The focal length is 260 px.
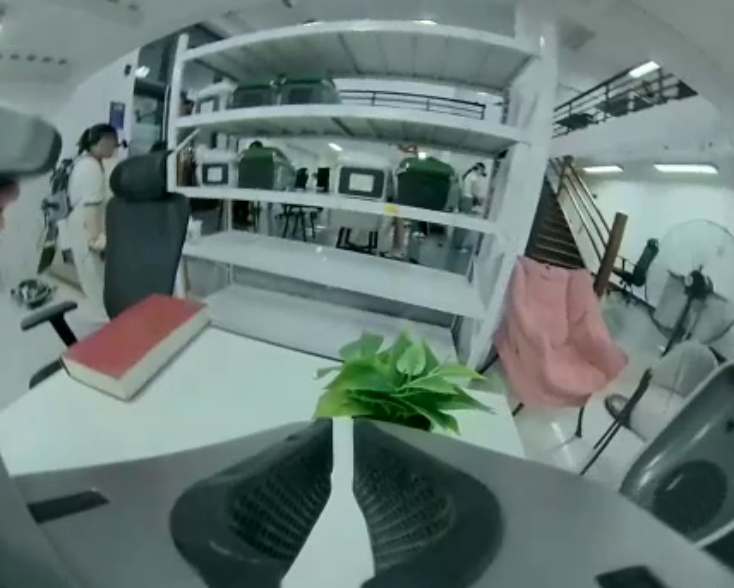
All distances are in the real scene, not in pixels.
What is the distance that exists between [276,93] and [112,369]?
1496 millimetres

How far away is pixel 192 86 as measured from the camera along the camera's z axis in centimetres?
383.7

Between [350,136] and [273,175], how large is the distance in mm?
617

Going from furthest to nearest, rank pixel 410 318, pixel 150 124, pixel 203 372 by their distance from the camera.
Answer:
1. pixel 150 124
2. pixel 410 318
3. pixel 203 372

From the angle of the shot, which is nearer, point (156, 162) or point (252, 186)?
point (156, 162)

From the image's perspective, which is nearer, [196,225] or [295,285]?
[196,225]

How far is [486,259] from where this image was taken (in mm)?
1583

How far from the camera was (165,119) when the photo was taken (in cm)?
355.6

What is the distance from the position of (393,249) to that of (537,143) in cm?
237.6

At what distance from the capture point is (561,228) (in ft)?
13.43

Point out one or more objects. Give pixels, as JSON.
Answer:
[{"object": "plant", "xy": [398, 379]}]

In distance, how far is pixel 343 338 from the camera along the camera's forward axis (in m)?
1.65

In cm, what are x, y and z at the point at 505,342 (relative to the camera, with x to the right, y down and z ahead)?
(80.2, 27.7, 141.4)

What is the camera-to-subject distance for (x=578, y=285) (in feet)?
4.70

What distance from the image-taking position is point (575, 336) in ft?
4.42

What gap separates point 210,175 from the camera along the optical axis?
1.40 m

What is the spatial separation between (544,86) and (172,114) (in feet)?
6.46

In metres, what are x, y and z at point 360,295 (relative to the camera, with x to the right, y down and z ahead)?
(-0.046, 0.014, 2.031)
